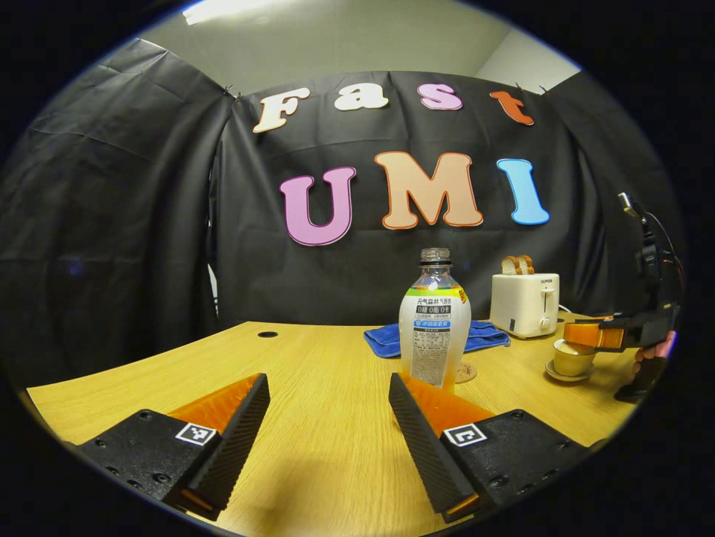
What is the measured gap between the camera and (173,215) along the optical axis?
578mm

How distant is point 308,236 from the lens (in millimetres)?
794

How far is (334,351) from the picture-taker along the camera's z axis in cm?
47.1

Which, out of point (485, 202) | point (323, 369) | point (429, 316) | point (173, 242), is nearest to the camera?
point (429, 316)

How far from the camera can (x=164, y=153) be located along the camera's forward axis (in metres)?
0.514

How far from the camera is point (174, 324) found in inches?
22.08

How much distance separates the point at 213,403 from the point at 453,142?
3.329ft

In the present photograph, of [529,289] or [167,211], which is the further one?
[167,211]

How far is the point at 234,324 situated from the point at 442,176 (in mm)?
926

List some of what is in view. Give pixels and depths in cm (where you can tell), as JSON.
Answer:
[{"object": "clear water bottle", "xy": [434, 320]}, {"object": "round cork coaster", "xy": [466, 371], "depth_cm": 32.0}, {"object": "teacup", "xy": [573, 360]}]

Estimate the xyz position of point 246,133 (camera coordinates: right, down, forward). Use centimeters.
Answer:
(-44.9, -65.1, 77.5)

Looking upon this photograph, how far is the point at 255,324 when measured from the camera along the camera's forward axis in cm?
69.9

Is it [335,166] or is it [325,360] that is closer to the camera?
[325,360]

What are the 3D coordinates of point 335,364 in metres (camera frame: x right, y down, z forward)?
(-0.037, 0.197, 0.400)

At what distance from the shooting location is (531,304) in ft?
1.381

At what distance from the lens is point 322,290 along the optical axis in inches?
30.75

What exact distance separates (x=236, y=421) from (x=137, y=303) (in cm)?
68.5

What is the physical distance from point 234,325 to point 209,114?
1.000 metres
